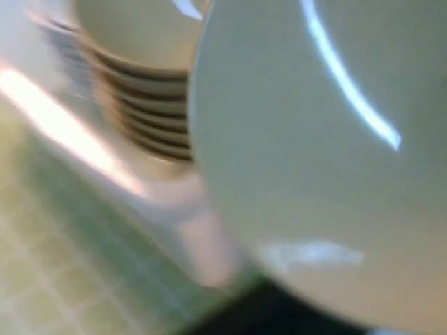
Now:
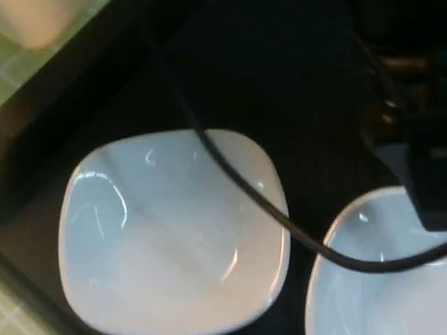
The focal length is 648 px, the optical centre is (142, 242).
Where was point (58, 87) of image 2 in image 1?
[229, 330]
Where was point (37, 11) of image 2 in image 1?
[219, 260]
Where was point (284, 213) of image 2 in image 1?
out of view
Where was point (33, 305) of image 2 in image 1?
out of view
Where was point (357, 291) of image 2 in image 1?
out of view
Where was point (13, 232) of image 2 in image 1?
out of view
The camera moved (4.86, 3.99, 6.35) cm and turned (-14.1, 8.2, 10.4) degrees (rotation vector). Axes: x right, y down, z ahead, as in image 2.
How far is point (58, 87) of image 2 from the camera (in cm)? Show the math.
Same point in image 1: (229, 330)
Lens distortion: small
Without the rotation = (229, 330) rotated by (14.1, -8.2, -10.4) degrees = (136, 162)
Shift in x = 136 − 58 = 78 px
Pixels from centre = 136 − 142 = -6 px
Depth = (focal length × move right − pixels from centre × move ahead) ÷ shift = (648 × 4.86 − (-6) × 6.35) ÷ 78 = (3149.28 − (-38.1)) ÷ 78 = 3187.38 ÷ 78 = 40.9 cm
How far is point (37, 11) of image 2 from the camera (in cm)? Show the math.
Same point in image 1: (219, 260)
Lens distortion: small
Without the rotation = (219, 260) rotated by (14.1, -8.2, -10.4) degrees = (114, 93)
Shift in y = 93 − 11 = 82 px
Pixels from centre = 93 − 242 = -149 px
Depth = (focal length × move down − pixels from centre × move ahead) ÷ shift = (648 × 3.99 − (-149) × 6.35) ÷ 82 = (2585.52 − (-946.15)) ÷ 82 = 3531.67 ÷ 82 = 43.1 cm
